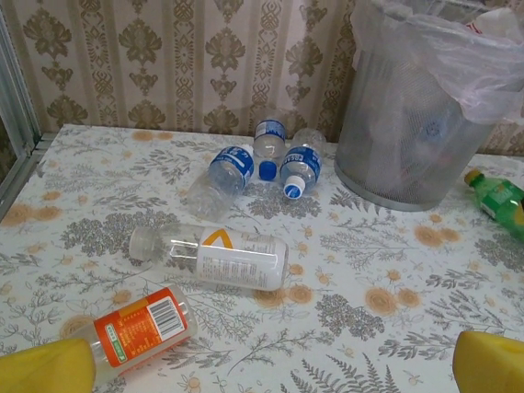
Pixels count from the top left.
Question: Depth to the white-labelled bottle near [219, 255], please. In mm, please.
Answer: 409 millimeters

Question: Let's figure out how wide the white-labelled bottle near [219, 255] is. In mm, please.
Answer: 62 millimeters

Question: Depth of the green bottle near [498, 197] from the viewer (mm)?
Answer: 603 millimeters

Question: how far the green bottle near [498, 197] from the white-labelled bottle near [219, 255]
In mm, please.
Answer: 496 millimeters

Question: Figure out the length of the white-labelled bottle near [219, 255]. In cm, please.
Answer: 18.6 centimeters

